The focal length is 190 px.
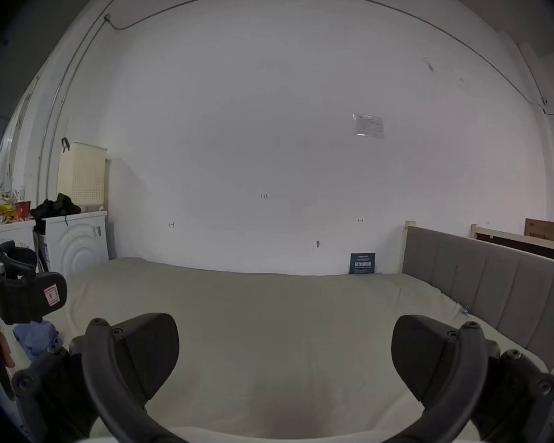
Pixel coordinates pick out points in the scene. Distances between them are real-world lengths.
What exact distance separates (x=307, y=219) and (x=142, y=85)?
1.783m

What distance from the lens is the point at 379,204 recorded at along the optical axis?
3.694 feet

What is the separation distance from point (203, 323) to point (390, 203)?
1234 millimetres

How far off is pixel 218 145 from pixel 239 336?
107.7cm

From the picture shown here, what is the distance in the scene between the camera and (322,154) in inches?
44.17

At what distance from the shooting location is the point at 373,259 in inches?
45.38

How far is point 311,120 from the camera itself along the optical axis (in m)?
1.106

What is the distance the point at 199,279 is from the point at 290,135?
1.000 meters

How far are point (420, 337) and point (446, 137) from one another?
1796 millimetres

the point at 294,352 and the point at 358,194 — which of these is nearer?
the point at 294,352

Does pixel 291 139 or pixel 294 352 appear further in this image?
pixel 291 139

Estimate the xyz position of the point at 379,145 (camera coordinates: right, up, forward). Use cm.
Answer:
(67.4, 51.1, 109.6)

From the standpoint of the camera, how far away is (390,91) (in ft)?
3.440

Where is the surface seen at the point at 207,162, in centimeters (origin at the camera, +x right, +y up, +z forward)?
(-45.0, 37.6, 115.7)

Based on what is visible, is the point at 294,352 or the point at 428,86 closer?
the point at 294,352

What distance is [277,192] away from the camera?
1151 mm

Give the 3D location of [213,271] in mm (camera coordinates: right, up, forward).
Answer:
(-389, -307, 1121)

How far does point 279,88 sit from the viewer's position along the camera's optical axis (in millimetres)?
1092

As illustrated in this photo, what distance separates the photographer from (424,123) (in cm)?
105.5

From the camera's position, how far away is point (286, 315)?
66.1cm

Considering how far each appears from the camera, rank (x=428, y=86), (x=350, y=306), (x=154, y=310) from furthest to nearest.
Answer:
(x=428, y=86)
(x=350, y=306)
(x=154, y=310)

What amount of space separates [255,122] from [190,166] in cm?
51.0

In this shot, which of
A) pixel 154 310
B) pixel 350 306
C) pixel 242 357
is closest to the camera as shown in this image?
pixel 242 357
